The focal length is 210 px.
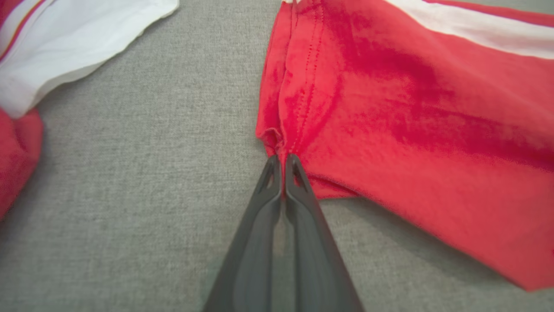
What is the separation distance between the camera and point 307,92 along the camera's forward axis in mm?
113

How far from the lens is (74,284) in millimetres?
77

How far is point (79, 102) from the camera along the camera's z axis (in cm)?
11.3

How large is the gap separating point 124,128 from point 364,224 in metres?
0.125

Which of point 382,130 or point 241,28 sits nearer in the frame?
point 382,130

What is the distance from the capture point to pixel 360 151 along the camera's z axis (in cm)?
10.3

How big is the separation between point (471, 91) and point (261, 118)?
112mm

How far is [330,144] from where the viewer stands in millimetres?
105

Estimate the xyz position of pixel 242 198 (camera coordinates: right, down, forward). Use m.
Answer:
(-0.015, 0.022, 0.093)

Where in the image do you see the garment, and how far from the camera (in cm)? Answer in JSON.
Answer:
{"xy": [410, 108], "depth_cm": 11.2}

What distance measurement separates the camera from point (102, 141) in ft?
0.339

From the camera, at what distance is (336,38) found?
0.131m

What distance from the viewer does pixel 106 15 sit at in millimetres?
141

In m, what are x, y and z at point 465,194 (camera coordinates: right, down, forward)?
(0.087, 0.021, 0.094)

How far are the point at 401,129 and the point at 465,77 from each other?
0.046 m

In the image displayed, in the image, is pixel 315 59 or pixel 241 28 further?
pixel 241 28

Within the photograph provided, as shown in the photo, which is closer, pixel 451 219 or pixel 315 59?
pixel 451 219

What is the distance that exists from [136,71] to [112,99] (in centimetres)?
2.2
